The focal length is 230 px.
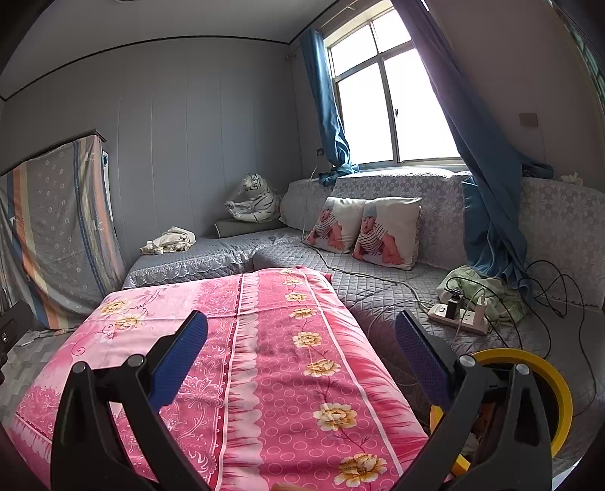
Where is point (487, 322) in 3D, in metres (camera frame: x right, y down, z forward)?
(0.517, 0.215, 0.469)

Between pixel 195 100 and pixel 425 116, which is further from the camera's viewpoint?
pixel 195 100

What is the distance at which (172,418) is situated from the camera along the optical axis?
0.701 ft

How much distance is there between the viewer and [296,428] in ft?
0.680

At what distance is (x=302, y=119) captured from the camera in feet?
8.453

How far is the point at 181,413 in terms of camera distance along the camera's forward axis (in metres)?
0.226

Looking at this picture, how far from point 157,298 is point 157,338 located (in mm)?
228

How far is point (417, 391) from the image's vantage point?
50.2 centimetres

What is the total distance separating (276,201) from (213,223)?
72.2cm

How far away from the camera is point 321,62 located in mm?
1827

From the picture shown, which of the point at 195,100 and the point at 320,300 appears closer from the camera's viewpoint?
the point at 320,300

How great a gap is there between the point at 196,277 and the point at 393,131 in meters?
1.911

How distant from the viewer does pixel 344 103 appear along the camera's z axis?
210.1cm

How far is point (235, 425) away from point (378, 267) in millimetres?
992

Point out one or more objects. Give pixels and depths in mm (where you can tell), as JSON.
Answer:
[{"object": "power strip", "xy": [466, 314], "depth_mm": 532}, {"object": "grey quilted corner sofa", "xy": [378, 287], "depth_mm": 859}, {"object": "plush tiger", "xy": [253, 204], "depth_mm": 2335}, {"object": "crumpled cream cloth", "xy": [170, 240], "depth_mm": 1765}, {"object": "green cloth", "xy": [488, 287], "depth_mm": 557}, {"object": "yellow-rimmed bin", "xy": [560, 393]}]

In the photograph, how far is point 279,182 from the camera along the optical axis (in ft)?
8.749

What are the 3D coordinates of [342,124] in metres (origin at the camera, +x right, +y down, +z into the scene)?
(0.421, -1.267, 2.167)

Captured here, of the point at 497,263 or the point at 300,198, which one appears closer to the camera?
the point at 497,263
